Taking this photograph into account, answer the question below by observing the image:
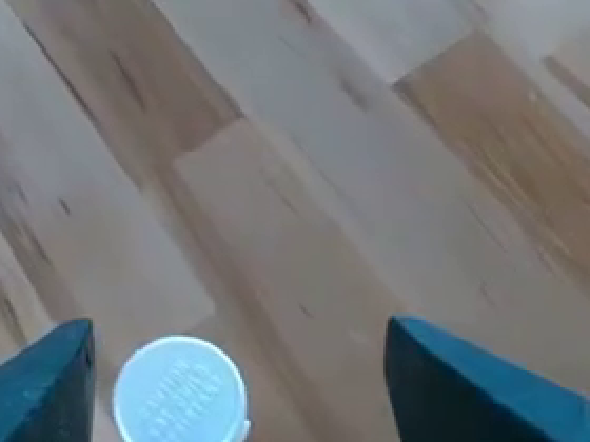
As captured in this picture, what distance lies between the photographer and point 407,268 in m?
0.211

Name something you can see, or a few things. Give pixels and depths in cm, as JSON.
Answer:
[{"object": "white-capped upright bottle", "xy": [178, 405], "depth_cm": 13.2}]

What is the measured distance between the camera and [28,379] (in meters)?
0.076

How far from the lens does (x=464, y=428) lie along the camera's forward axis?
0.284 feet

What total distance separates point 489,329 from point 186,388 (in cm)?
10.4

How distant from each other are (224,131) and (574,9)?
4.98 inches

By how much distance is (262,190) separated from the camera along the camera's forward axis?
219 mm

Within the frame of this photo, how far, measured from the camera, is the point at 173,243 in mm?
212

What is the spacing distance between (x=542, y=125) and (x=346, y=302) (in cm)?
8.7

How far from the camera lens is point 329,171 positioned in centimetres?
22.3

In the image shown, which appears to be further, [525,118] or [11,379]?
[525,118]

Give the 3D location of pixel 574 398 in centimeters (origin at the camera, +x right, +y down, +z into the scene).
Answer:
(3.1, 2.0, 8.3)

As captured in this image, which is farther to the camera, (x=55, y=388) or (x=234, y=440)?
(x=234, y=440)

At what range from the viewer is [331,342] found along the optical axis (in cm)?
20.2

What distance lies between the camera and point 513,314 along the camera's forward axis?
20.7cm

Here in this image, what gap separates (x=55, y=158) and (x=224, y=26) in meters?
0.077

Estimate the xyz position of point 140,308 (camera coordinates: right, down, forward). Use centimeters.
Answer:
(-4.7, 2.7, 20.3)
